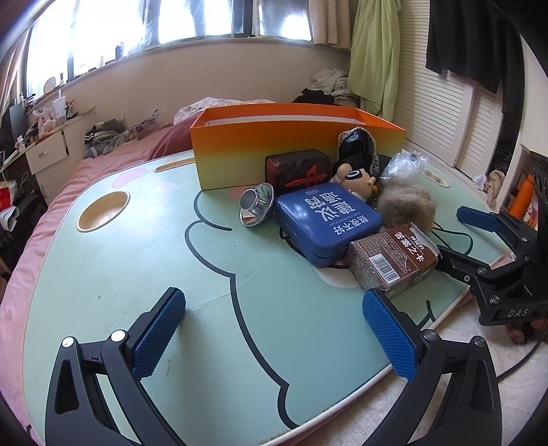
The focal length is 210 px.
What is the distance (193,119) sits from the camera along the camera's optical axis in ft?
1.103

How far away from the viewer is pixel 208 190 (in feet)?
0.689

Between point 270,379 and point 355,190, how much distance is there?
15.8cm

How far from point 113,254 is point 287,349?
152mm

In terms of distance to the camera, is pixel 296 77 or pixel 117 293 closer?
pixel 117 293

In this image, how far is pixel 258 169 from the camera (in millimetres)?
203

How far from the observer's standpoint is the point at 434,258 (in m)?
0.114

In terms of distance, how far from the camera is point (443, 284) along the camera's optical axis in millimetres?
120

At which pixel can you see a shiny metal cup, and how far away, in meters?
(254,207), 0.158 meters

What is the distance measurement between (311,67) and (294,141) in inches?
56.41

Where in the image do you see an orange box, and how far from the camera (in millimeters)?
(290, 148), 192 millimeters

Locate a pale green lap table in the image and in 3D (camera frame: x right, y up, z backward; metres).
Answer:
(137, 274), at (-0.097, -0.032, -0.126)

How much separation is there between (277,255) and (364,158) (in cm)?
12.7

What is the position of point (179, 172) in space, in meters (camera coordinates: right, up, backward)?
(-0.121, 0.074, -0.246)

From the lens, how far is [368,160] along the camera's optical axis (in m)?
0.182

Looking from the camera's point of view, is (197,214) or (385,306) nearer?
(385,306)

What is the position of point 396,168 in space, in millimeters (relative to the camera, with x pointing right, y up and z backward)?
(113, 56, -163)

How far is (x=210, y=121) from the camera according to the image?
0.265 meters

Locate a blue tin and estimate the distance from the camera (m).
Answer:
(325, 220), 0.141 m

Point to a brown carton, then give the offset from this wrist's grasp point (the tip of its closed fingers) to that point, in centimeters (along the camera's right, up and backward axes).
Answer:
(390, 263), offset (7.2, 1.4, 1.7)

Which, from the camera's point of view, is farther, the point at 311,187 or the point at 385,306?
the point at 311,187

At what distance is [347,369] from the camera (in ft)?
0.281
